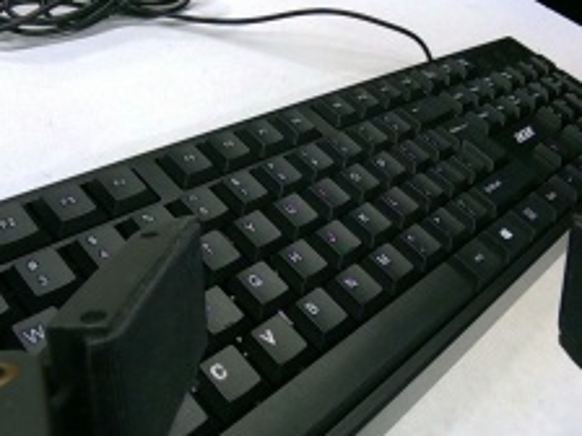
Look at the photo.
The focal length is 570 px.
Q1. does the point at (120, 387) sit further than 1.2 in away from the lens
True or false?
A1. true

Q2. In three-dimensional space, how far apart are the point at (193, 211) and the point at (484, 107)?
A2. 7 in

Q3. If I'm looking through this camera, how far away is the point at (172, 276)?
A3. 3 in

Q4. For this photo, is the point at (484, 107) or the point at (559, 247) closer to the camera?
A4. the point at (559, 247)

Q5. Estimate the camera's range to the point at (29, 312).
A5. 7 in

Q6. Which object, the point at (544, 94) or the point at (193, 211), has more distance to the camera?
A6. the point at (544, 94)

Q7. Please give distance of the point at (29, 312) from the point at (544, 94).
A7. 12 in

